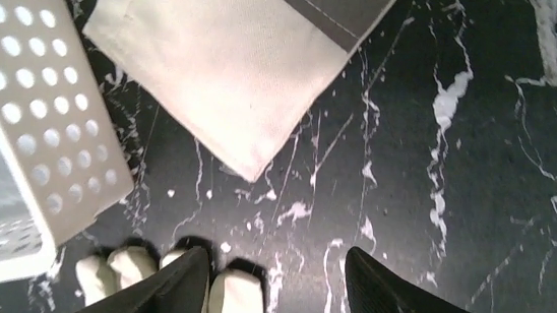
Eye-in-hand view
Tapping the white slotted storage basket seen at column 42, row 168 on its right edge sends it which way, away from the centre or toward the centre of the image? Format: JSON
Answer: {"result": "away from the centre"}
To tow the white slotted storage basket seen at column 42, row 168 further from the centre of the photo, which side of it should the rope be tied to, left or right? Format: JSON
Answer: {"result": "left"}
